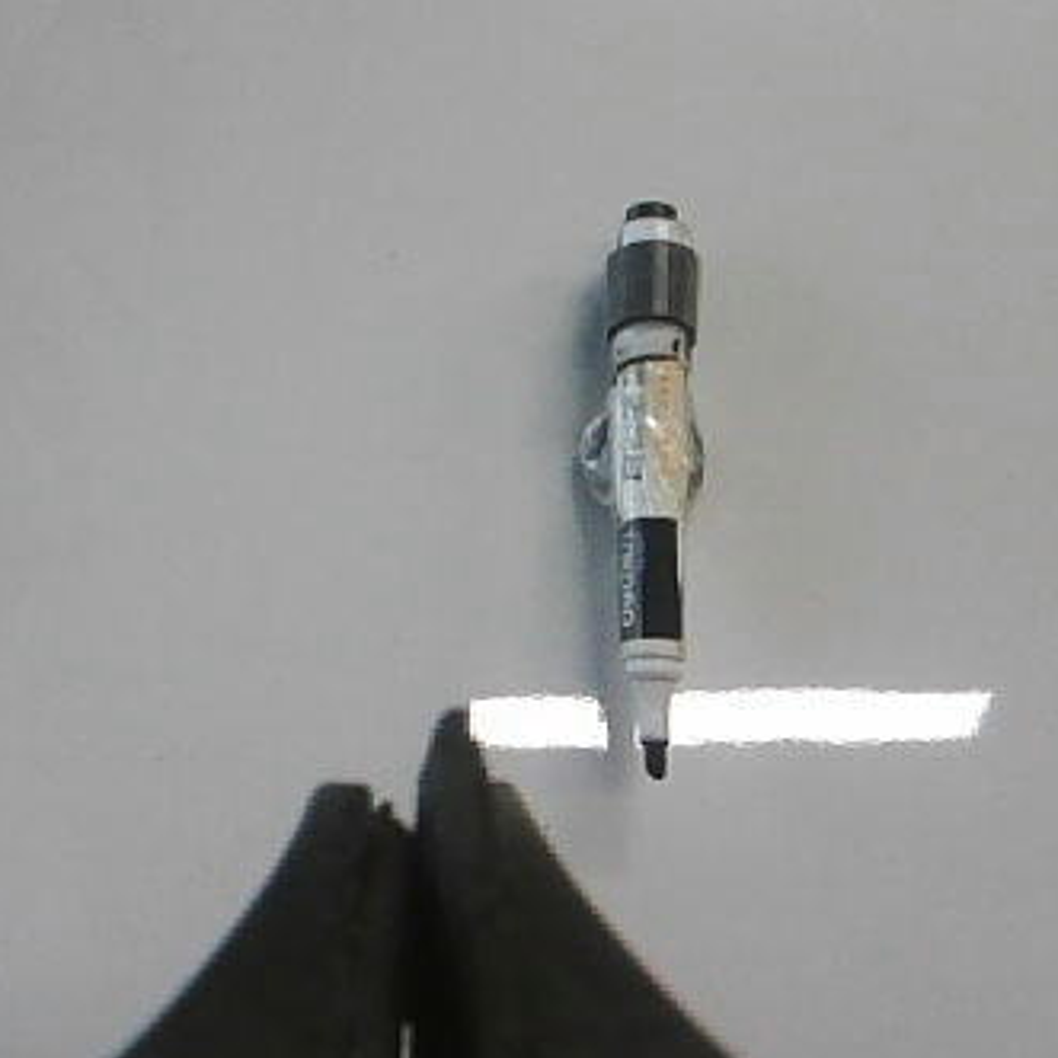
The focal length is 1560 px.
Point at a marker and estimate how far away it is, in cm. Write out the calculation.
Position in the image: (644, 449)
Edge pixels: (642, 202), (642, 759)
Span in pixels = 759 - 202 = 557 px
Real span ≈ 13.3 cm
Depth = focal length * real span / span in pixels = 1560 * 13.3 / 557 = 37.2 cm
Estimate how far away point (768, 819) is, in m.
0.37
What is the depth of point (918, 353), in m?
0.40
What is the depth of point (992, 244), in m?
0.40
